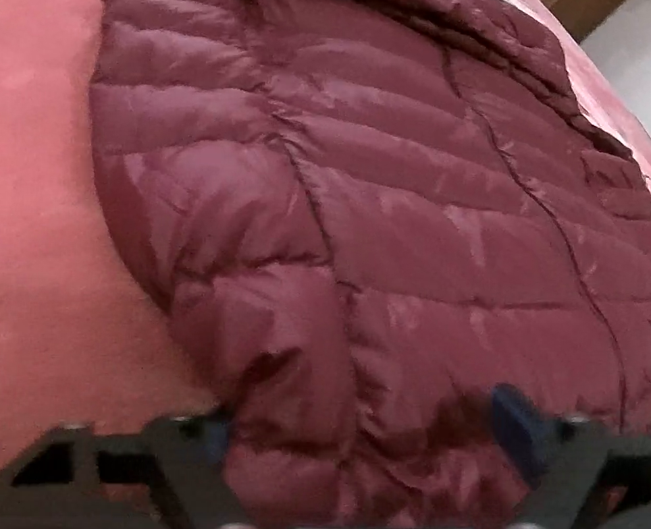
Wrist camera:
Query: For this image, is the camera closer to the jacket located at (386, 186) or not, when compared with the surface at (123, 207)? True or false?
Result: False.
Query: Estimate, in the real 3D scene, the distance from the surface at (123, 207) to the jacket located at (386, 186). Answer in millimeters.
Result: 111mm.
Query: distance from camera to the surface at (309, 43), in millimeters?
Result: 256mm.
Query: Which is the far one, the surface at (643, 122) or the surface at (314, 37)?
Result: The surface at (643, 122).
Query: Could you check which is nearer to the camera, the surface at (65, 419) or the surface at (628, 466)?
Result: The surface at (628, 466).
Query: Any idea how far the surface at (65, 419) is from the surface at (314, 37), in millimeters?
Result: 233mm.
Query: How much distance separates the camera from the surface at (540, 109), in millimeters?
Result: 378mm.
